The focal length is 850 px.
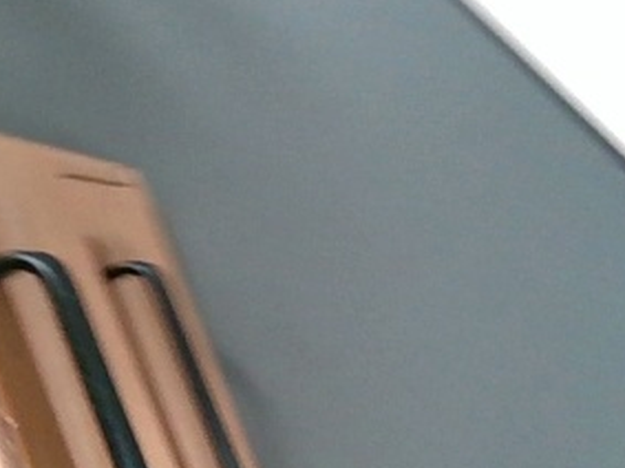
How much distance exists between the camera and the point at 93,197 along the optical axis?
17.17 inches

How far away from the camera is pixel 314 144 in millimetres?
538

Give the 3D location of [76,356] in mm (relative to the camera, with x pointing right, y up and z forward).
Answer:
(-80, -42, 279)

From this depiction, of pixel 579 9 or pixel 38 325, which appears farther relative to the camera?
pixel 579 9

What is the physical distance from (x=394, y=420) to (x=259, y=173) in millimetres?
175

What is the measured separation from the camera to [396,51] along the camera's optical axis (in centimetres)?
52.9

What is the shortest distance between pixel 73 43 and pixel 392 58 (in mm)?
216

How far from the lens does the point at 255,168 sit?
545 millimetres

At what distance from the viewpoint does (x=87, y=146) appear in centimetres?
56.9

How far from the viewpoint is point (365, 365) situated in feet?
1.740

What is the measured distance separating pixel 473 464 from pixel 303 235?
171 millimetres

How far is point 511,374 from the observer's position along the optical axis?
0.513 meters

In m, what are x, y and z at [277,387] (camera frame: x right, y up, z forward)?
(-0.024, -0.098, 0.541)

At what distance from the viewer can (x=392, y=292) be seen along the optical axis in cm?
52.7

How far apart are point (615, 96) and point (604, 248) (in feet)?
0.279

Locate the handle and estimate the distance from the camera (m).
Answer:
(131, 464), 0.269 m

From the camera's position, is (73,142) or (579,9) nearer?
(579,9)

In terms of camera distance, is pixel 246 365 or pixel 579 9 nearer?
pixel 579 9
